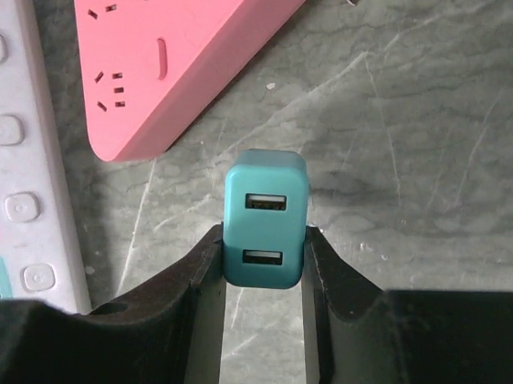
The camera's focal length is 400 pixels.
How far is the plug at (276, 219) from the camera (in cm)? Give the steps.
True size ~ 2.5 cm
Edges: (224, 217), (306, 221)
Size in the image = sqrt((306 - 224)**2 + (221 - 217)**2) = 82 px
Depth = focal length * true size / size in the image = 400 * 2.5 / 82 = 12.2 cm
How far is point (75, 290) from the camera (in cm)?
23.1
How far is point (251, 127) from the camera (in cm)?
19.6
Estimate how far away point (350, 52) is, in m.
0.172
